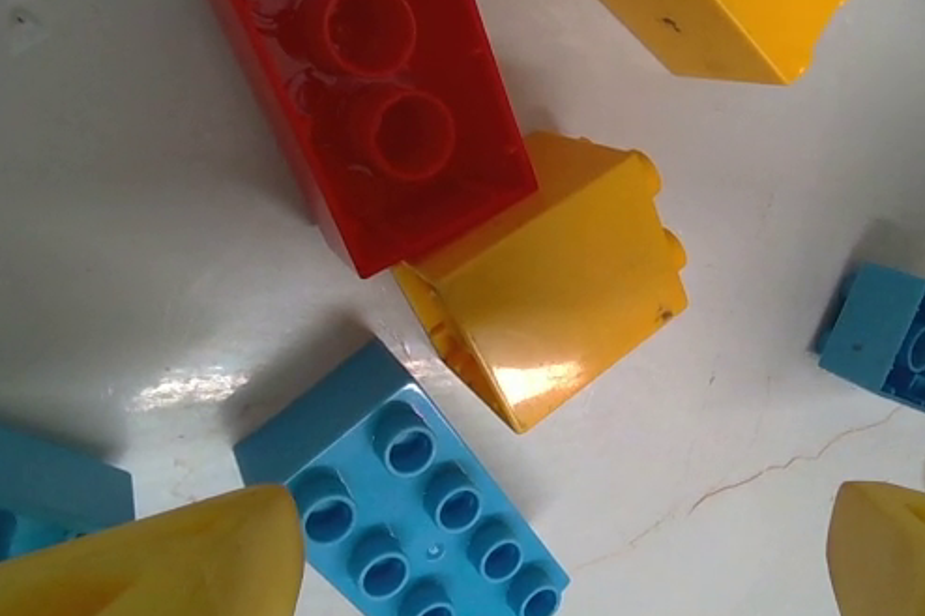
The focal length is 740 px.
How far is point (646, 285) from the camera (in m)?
0.12
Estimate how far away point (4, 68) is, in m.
0.10
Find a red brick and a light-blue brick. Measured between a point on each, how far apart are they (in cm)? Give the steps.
Red brick: pixel (367, 81), depth ≈ 10.4 cm
Light-blue brick: pixel (411, 540), depth ≈ 12.8 cm
Offset across the image ≈ 7.5 cm
Depth offset = 12.8 - 10.4 = 2.4 cm
Distance = √(offset across the image² + depth offset²) = √(7.5² + 2.4²) = 7.9 cm
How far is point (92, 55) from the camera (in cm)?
10.2
